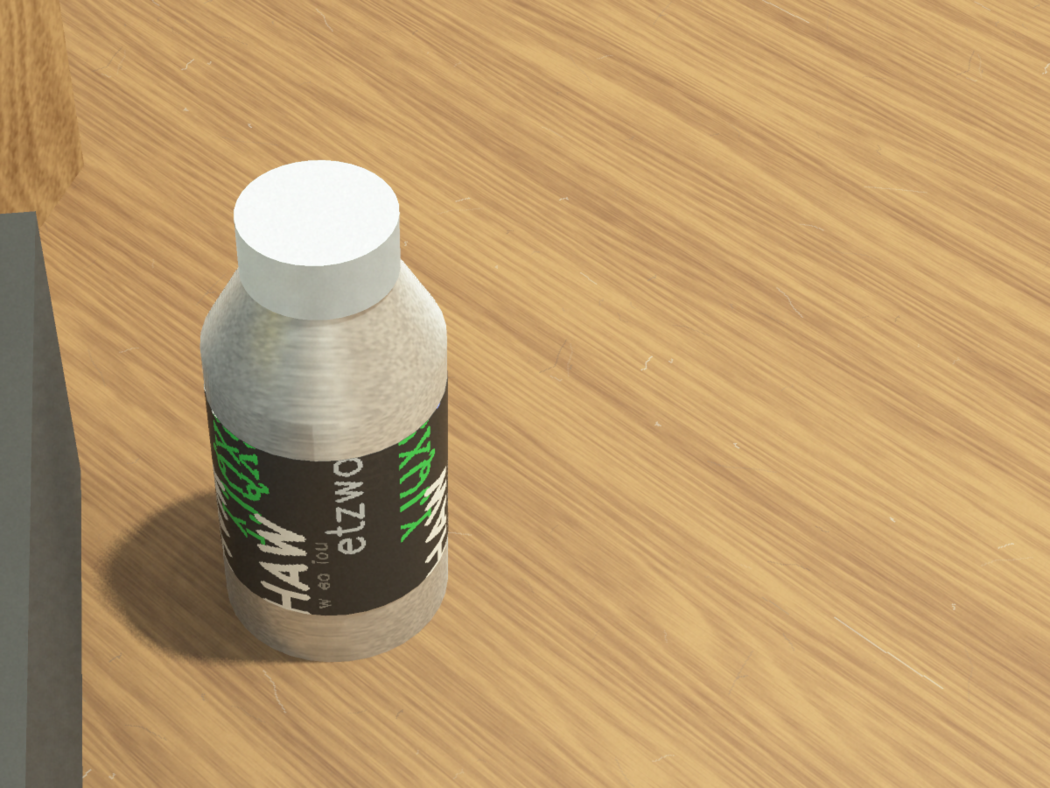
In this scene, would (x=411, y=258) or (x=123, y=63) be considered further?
(x=123, y=63)

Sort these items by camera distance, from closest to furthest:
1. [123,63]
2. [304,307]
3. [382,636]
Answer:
[304,307]
[382,636]
[123,63]

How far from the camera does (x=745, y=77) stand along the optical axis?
597 millimetres

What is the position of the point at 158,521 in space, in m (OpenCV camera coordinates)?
(-0.080, 0.028, 0.476)

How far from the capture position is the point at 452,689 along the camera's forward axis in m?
0.44

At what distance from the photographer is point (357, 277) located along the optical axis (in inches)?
15.34

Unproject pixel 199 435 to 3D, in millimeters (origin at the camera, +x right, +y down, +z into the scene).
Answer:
(-74, 9, 495)

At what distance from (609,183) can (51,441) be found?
19.2cm

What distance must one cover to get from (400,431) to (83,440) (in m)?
0.11

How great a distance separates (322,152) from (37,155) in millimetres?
76

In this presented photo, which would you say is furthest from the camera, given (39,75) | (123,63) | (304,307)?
(123,63)

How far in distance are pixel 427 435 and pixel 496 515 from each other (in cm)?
6.5

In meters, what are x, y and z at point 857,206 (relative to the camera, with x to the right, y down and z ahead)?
(0.086, -0.048, 0.559)

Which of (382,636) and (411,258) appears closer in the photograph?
(382,636)

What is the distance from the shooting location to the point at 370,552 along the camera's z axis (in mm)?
427

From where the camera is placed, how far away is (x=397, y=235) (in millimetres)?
396

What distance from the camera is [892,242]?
21.60 inches

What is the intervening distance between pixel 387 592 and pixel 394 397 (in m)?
0.05

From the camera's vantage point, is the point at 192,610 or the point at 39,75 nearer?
the point at 192,610

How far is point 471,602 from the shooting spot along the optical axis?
461 millimetres

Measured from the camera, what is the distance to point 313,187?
40.0 cm

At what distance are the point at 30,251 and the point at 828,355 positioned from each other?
194 mm

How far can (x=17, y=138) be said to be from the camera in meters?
0.52
